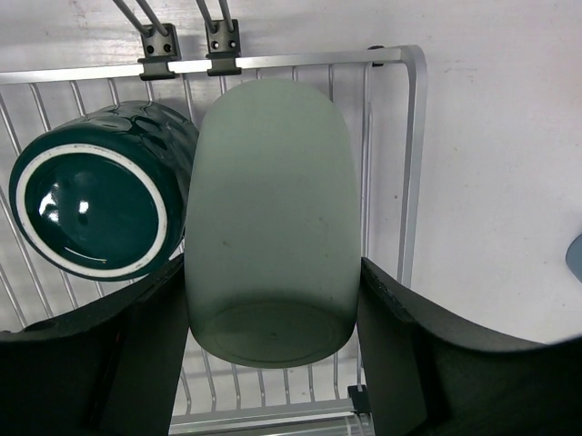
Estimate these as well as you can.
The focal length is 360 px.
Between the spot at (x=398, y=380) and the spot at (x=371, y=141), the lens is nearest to the spot at (x=398, y=380).
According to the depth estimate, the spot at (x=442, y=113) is 11.6 in from the camera.
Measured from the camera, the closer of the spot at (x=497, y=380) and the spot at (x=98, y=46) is the spot at (x=497, y=380).
